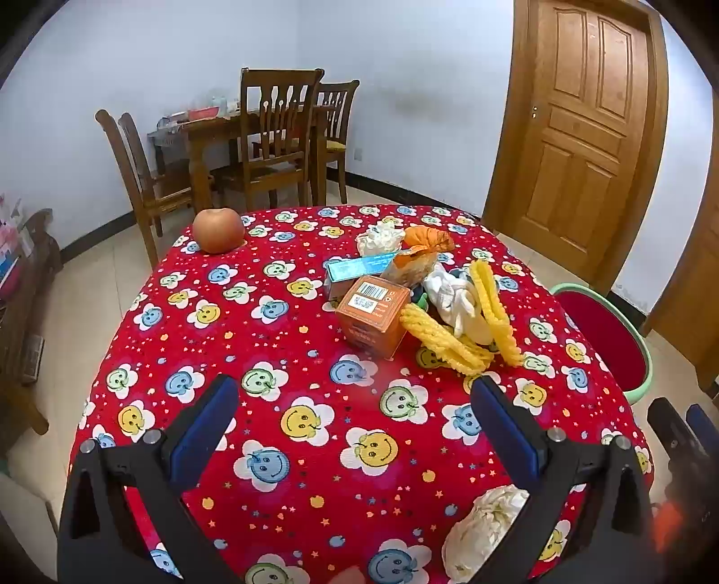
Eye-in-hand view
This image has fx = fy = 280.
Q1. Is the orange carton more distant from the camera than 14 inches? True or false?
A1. false

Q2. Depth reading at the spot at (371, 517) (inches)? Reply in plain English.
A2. The spot at (371, 517) sits about 5.1 inches away.

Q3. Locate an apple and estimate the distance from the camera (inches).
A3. (219, 230), 13.2 inches

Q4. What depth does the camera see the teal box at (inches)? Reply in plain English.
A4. Looks like 10.1 inches.

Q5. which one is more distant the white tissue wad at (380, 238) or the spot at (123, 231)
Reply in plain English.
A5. The spot at (123, 231) is more distant.

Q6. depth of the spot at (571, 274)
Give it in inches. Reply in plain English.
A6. Around 56.8 inches.

